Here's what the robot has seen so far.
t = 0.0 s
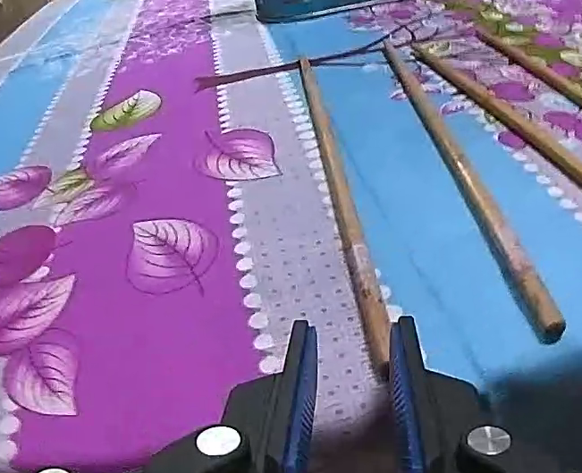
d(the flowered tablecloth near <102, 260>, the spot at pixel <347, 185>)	10 centimeters
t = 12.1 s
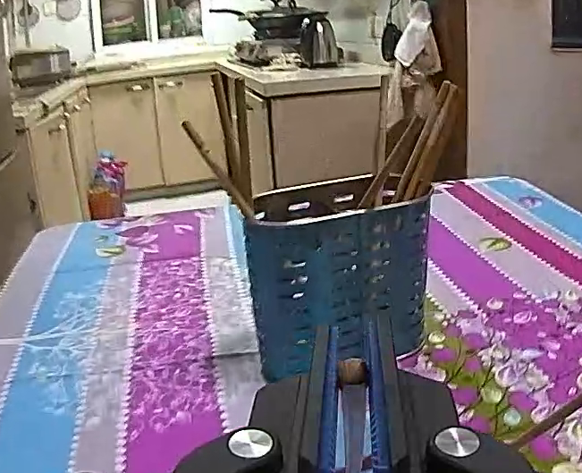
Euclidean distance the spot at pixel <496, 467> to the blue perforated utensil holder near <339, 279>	34 centimeters
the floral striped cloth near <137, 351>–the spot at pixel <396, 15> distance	180 centimeters
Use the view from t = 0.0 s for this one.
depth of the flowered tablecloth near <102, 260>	20 centimeters
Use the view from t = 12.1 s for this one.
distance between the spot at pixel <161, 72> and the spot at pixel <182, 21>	66 centimeters
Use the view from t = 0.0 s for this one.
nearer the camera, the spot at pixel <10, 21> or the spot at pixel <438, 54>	the spot at pixel <438, 54>
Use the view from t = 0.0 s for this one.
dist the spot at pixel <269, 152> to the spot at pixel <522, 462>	19 centimeters
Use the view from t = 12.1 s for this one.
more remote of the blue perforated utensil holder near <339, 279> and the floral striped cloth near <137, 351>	the floral striped cloth
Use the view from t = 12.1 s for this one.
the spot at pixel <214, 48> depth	341 centimeters
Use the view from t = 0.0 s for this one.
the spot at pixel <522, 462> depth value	7 centimeters
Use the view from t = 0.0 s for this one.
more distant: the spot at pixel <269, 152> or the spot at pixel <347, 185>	the spot at pixel <269, 152>
